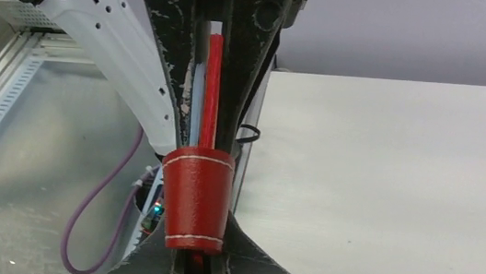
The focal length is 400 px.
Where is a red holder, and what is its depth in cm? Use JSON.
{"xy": [199, 167], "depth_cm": 9.4}
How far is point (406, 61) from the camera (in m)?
0.65
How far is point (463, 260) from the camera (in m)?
0.46
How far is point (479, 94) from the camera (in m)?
0.59
